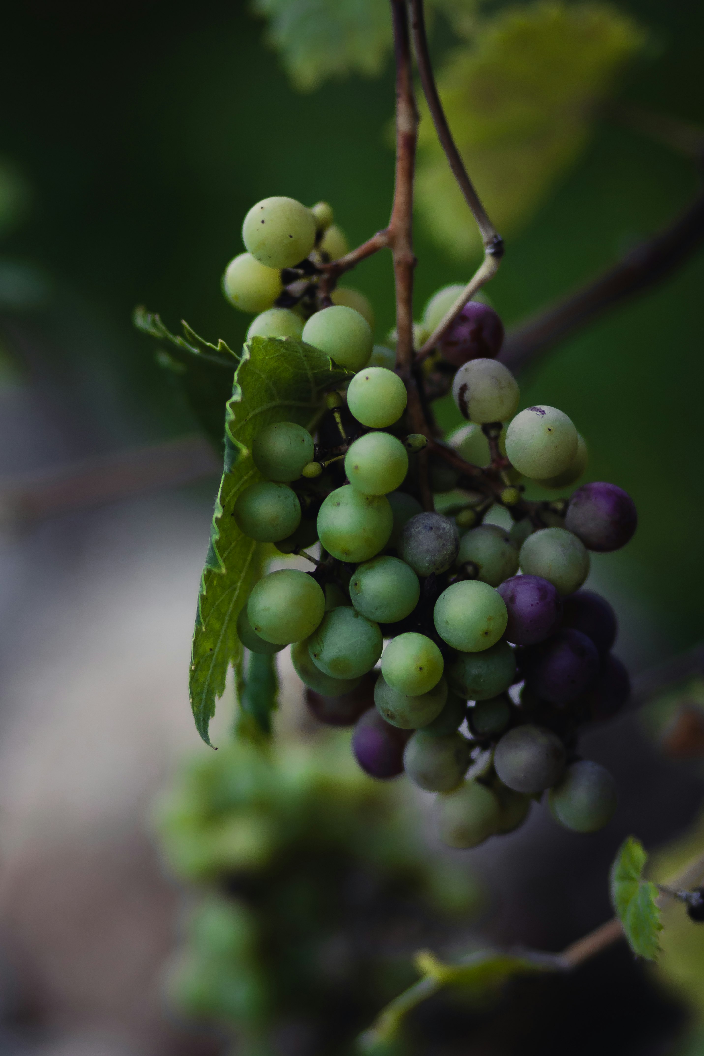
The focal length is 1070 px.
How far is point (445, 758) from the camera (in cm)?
21.0
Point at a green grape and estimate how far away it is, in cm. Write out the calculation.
Pixel: (354, 524)
Opposite edges: (318, 526), (393, 523)
Apparent size = sqrt((393 - 318)^2 + (526 - 523)^2) = 75 px
Physical size ≈ 1.3 cm
Depth = focal length * physical size / apparent size = 1070 * 1.3 / 75 = 18.5 cm
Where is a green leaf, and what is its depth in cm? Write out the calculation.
Pixel: (231, 552)
Opposite edges: (200, 733), (288, 340)
Apparent size = sqrt((288 - 200)^2 + (733 - 340)^2) = 403 px
Physical size ≈ 7.2 cm
Depth = focal length * physical size / apparent size = 1070 * 7.2 / 403 = 19.1 cm
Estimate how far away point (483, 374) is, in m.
0.20
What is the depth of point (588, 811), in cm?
20.9
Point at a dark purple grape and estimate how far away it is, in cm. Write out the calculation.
Pixel: (561, 666)
Opposite edges: (528, 685), (595, 647)
Apparent size = sqrt((595 - 528)^2 + (685 - 647)^2) = 77 px
Physical size ≈ 1.5 cm
Depth = focal length * physical size / apparent size = 1070 * 1.5 / 77 = 20.8 cm
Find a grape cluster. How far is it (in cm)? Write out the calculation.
Pixel: (431, 568)
Opposite edges: (278, 199), (568, 827)
Apparent size = sqrt((568 - 278)^2 + (827 - 199)^2) = 692 px
Physical size ≈ 13.1 cm
Depth = focal length * physical size / apparent size = 1070 * 13.1 / 692 = 20.3 cm
